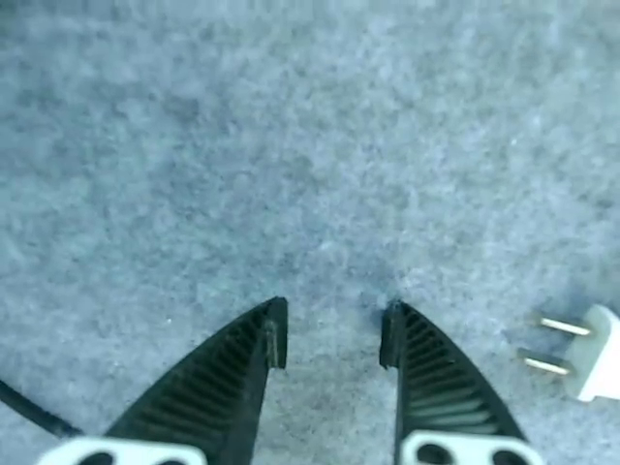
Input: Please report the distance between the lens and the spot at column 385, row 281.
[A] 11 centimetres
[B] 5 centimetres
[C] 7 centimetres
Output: A
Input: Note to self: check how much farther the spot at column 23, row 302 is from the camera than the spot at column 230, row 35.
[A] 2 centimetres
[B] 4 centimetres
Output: A
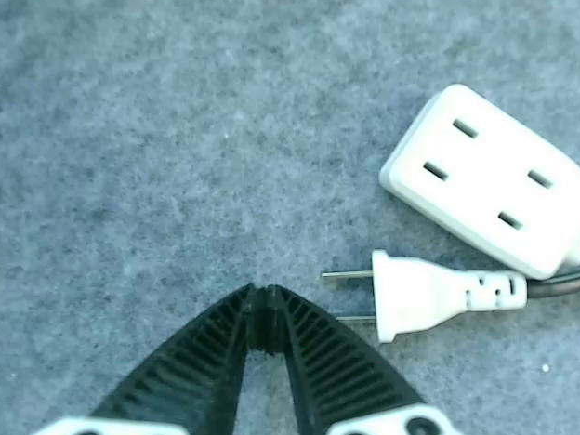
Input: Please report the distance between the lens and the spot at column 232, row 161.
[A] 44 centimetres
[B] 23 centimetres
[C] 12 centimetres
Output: C
